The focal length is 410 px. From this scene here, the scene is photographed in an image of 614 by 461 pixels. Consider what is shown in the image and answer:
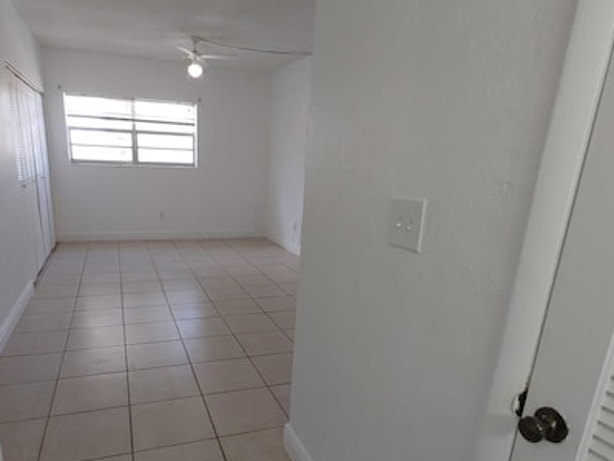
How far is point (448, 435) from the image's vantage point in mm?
933

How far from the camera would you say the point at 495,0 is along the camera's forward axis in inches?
33.2

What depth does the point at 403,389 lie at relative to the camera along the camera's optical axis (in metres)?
1.06

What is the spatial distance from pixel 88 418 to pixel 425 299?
5.70 ft

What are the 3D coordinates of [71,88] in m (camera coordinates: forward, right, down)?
(5.07, -3.01, -1.78)

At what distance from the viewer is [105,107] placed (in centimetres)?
536

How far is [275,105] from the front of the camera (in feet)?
20.0

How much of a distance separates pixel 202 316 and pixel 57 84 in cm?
385

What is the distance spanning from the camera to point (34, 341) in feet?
8.31

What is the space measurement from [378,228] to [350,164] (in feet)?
0.78

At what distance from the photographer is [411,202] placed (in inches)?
40.3

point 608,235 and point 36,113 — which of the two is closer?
point 608,235

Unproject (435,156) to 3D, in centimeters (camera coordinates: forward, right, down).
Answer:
(96, 27, -16)

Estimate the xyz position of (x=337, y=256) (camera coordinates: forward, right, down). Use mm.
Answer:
(1341, 88, 91)

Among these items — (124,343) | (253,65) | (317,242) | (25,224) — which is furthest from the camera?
(253,65)

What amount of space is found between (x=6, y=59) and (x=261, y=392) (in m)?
3.23

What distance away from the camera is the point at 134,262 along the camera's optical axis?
461 cm

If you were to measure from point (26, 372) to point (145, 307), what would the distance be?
1179 millimetres

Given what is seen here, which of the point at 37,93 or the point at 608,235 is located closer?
the point at 608,235

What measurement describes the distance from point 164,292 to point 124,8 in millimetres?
2484

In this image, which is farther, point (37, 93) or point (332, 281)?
point (37, 93)

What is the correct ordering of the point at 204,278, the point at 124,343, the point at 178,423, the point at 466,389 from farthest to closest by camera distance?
the point at 204,278 > the point at 124,343 > the point at 178,423 > the point at 466,389

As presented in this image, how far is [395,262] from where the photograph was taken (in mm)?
1082
